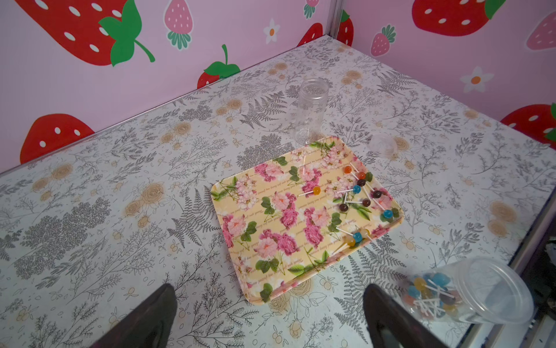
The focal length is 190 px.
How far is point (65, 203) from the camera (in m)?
0.373
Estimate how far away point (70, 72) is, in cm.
39.5
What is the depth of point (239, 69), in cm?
62.6
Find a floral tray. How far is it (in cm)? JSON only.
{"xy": [271, 217], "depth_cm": 34.2}
